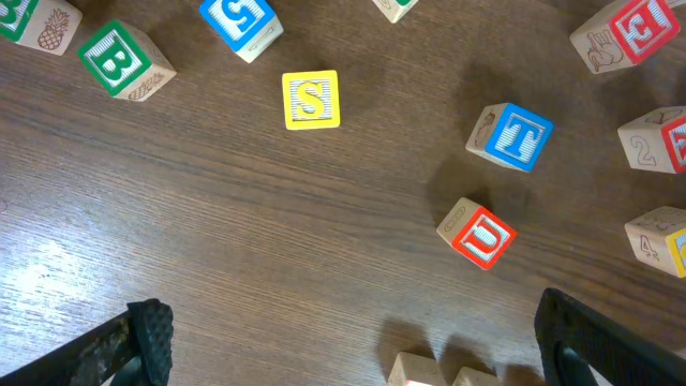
With respect to the fingers, the block at 122,58 is located on the left.
In the gripper's forward direction, the gap from the tips to the block at 122,58 measures 0.127 meters.
The cube at 510,133 lies roughly 0.154 meters from the fingertips.
In the eye-in-hand camera, the up/down gap between the gripper's aim and the block at 122,58 is 0.056 meters up.
